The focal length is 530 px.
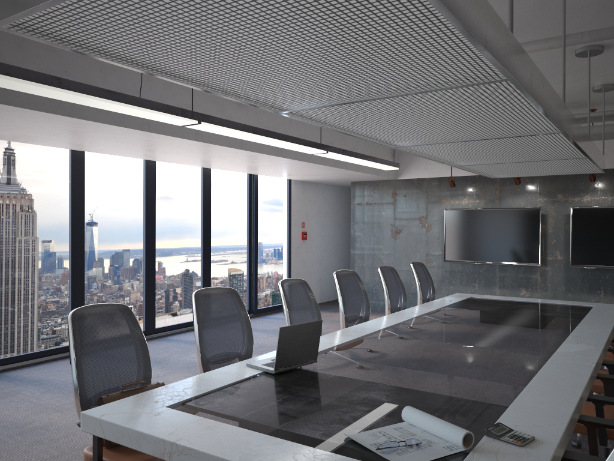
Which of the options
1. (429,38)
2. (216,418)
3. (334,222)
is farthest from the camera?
(334,222)

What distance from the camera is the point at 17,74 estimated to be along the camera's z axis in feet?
10.2

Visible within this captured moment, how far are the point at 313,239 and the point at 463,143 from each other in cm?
688

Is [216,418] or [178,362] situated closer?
[216,418]

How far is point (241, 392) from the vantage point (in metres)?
2.76

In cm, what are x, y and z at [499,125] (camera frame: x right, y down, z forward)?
(133, -72, 367)

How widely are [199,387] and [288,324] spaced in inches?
60.6

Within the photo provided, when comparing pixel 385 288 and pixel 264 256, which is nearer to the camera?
pixel 385 288

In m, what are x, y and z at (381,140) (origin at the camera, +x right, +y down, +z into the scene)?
(0.60, -0.73, 4.32)

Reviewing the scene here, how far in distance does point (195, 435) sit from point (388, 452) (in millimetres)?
789

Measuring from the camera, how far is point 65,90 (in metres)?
3.36

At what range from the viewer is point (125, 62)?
7.43 ft

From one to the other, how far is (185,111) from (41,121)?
4.88ft

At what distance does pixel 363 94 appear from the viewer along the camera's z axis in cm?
283

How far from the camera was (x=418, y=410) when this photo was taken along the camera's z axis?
7.55 ft

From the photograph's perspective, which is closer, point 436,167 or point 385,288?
point 385,288

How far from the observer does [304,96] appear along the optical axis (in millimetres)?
2869

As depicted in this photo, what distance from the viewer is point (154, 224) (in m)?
7.74

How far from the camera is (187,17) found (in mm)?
1794

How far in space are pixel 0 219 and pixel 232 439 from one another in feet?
16.4

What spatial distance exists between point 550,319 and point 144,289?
530cm

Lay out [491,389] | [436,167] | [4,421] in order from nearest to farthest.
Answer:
[491,389], [4,421], [436,167]

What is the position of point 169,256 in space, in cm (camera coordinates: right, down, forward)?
(-206, 38, 801)
